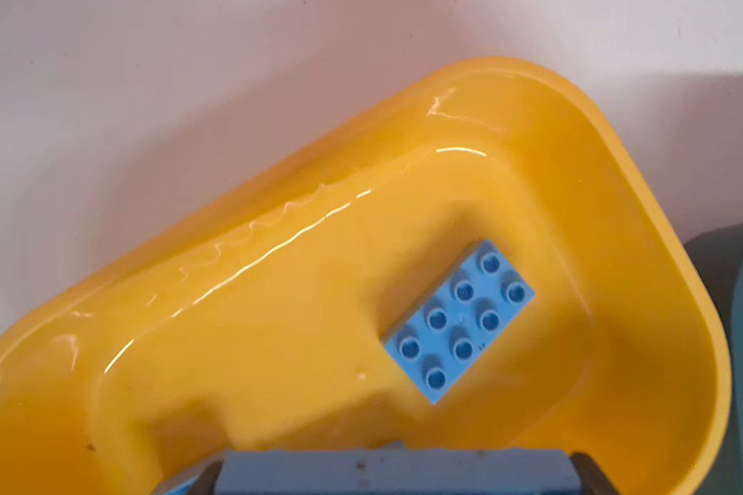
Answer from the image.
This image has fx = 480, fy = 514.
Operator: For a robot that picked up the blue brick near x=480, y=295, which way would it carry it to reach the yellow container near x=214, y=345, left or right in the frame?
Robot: Left.
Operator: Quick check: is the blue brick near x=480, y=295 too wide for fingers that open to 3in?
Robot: Nope.
